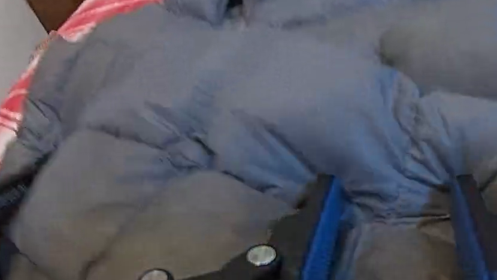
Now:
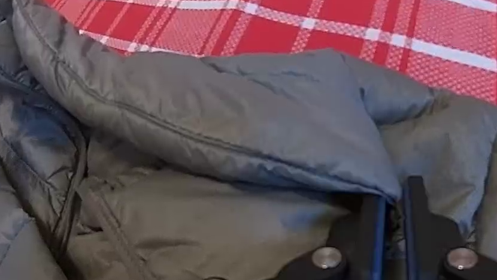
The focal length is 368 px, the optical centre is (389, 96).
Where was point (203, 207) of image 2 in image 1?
out of view
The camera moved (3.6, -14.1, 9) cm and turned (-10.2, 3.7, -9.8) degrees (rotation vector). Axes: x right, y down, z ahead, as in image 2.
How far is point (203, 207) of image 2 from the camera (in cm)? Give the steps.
Match in image 1: out of view, so can't triangulate
Estimated depth ≈ 11.1 cm
